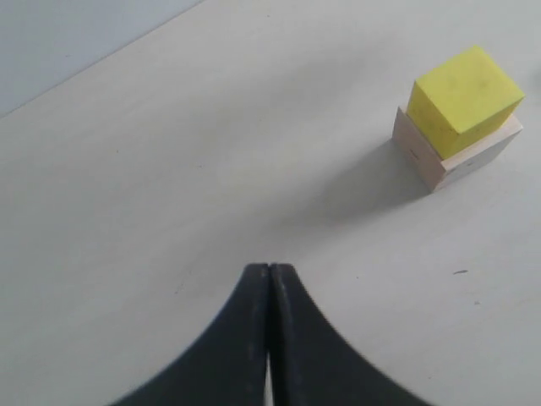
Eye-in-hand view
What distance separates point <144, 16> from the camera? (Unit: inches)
About 22.7 inches.

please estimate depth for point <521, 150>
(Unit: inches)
It's about 17.7 inches away.

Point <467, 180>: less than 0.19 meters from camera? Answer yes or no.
No

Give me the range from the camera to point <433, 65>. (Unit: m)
It's 0.499 meters away.

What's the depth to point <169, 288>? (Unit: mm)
Its depth is about 488 millimeters.

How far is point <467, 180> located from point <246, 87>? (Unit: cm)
Straight line: 28.8 centimeters.

